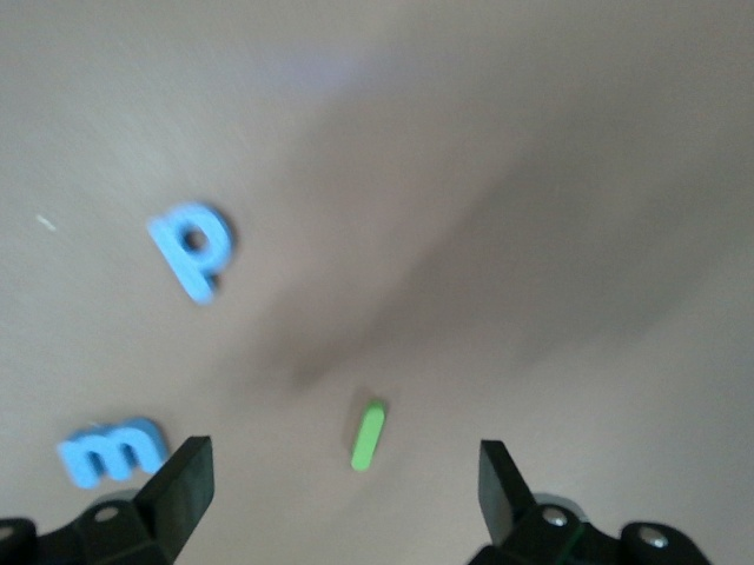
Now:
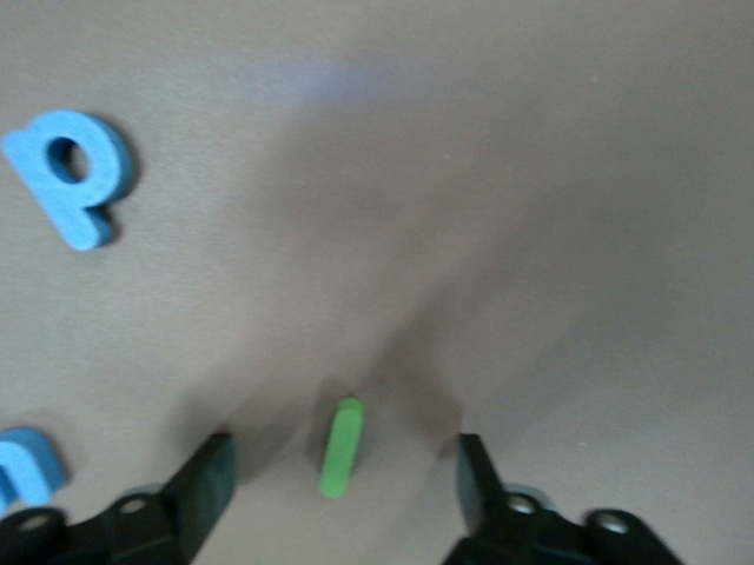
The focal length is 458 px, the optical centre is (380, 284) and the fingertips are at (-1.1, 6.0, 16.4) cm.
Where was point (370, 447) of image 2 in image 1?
[387, 434]
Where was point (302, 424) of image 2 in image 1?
[338, 418]
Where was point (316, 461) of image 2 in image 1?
[348, 444]
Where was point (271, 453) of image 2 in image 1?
[315, 439]
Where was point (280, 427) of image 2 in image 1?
[323, 421]
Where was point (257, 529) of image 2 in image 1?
[301, 492]
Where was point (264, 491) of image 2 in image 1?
[308, 465]
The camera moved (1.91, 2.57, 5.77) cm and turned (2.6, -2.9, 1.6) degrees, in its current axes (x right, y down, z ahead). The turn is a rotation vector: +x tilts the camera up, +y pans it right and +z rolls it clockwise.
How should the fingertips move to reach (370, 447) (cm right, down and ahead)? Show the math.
In image 1: (387, 434)
Lens distortion: small
Without the rotation = (387, 434) rotated by (-2.6, 2.9, -1.6) degrees = (415, 457)
Parallax in x = 415 − 370 = 45 px
Pixels from centre = 415 − 380 = 35 px
Depth = (focal length × move right − pixels from centre × move ahead) ÷ parallax = (458 × 1.91 − 35 × 5.77) ÷ 45 = (874.78 − 201.95) ÷ 45 = 672.83 ÷ 45 = 15.0 cm
Right of the camera = (x − centre x) × depth ÷ focal length = (370 − 380) × 15.0 ÷ 458 = -0.3 cm
Down from the camera = (y − centre y) × depth ÷ focal length = (447 − 284) × 15.0 ÷ 458 = 5.3 cm
Offset = (right, down, depth) − fingertips = (-0.3, 5.3, 15.0) − (-1.1, 6.0, 16.4) = (0.8, -0.7, -1.4) cm
Between the fingers? yes
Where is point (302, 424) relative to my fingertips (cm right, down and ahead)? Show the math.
In image 1: (338, 418)
Lens distortion: small
Without the rotation = (338, 418) rotated by (-2.6, 2.9, -1.6) degrees = (365, 441)
Parallax in x = 365 − 302 = 63 px
Pixels from centre = 365 − 380 = -15 px
Depth = (focal length × move right − pixels from centre × move ahead) ÷ parallax = (458 × 1.91 − (-15) × 5.77) ÷ 63 = (874.78 − (-86.55)) ÷ 63 = 961.33 ÷ 63 = 15.3 cm
Right of the camera = (x − centre x) × depth ÷ focal length = (302 − 380) × 15.3 ÷ 458 = -2.6 cm
Down from the camera = (y − centre y) × depth ÷ focal length = (424 − 284) × 15.3 ÷ 458 = 4.7 cm
Offset = (right, down, depth) − fingertips = (-2.6, 4.7, 15.3) − (-1.1, 6.0, 16.4) = (-1.5, -1.3, -1.1) cm
Between the fingers? maybe
